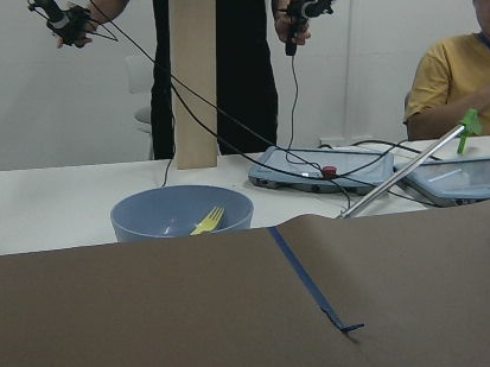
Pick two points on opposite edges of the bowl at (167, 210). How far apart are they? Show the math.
Real size ≈ 19.5 cm
Edges: (112, 218), (252, 202)
Apparent size = sqrt((252 - 112)^2 + (218 - 202)^2) = 141 px
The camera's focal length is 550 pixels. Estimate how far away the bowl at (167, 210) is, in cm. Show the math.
Depth = focal length * real size / apparent size = 550 * 19.5 / 141 = 76.1 cm
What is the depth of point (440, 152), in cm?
137.1
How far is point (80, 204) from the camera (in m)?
1.035
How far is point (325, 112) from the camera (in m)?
2.712
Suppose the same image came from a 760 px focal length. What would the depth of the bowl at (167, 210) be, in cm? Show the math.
Depth = focal length * real size / apparent size = 760 * 19.5 / 141 = 105.1 cm
